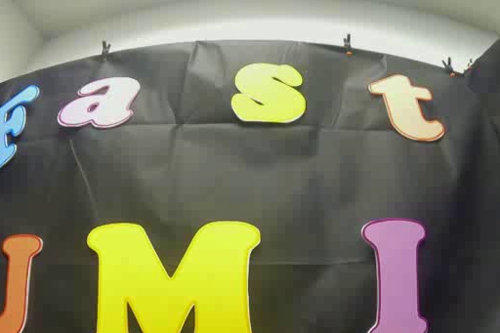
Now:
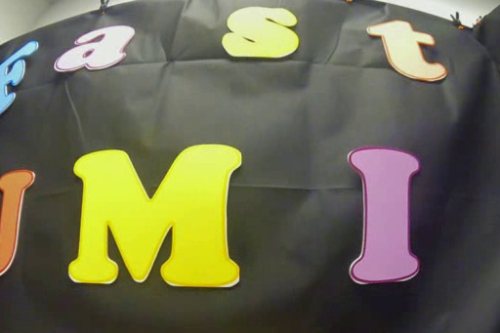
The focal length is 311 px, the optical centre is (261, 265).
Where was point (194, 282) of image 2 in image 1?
out of view
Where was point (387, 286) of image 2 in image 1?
out of view
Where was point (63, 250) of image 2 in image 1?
[80, 324]
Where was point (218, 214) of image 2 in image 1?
[239, 293]
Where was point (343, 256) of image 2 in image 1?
[359, 325]
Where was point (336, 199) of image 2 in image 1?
[351, 272]
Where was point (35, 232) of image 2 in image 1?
[47, 303]
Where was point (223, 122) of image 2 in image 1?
[237, 194]
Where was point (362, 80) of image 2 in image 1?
[367, 145]
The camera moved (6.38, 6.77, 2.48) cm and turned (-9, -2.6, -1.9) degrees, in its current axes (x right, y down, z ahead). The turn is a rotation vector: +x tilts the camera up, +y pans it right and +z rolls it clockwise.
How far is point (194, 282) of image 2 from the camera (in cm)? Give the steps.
In image 1: out of view, so can't triangulate
Depth ≈ 55.5 cm
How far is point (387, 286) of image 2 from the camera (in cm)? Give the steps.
In image 1: out of view, so can't triangulate
Depth ≈ 56.8 cm
